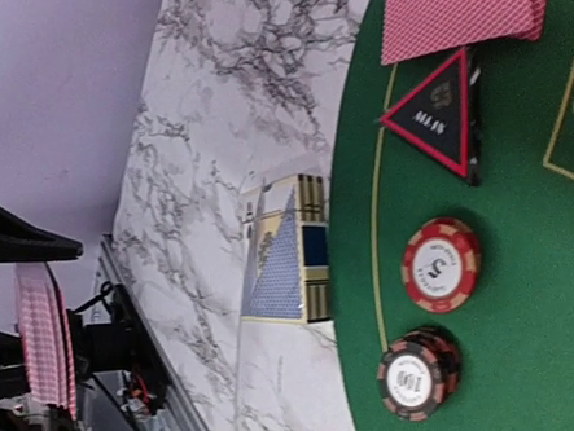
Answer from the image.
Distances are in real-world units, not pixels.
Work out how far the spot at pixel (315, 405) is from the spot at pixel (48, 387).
0.169 m.
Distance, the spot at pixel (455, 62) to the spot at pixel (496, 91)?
0.023 m.
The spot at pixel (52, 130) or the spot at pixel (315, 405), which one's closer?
The spot at pixel (315, 405).
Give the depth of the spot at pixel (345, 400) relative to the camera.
0.252 m.
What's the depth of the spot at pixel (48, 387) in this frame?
0.168 m.
